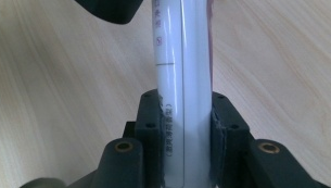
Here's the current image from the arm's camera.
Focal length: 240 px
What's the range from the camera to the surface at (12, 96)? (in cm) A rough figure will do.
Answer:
20 cm
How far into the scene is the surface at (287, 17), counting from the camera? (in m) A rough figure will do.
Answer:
0.21 m
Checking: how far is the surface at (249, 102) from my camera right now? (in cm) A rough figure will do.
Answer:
19 cm
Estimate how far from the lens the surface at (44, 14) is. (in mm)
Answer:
235 mm
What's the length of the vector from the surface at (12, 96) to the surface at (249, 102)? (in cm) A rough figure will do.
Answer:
20 cm
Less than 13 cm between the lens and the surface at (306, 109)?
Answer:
no
